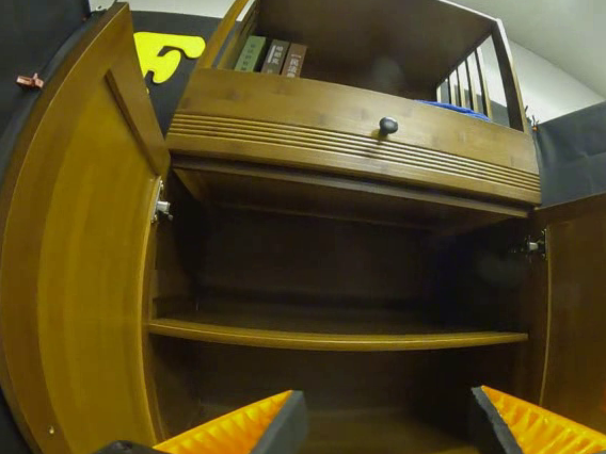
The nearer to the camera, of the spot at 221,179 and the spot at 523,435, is the spot at 523,435.
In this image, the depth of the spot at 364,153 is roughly 42.8 cm.
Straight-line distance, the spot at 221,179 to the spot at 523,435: 44.7 cm.
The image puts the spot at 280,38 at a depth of 81.9 cm.
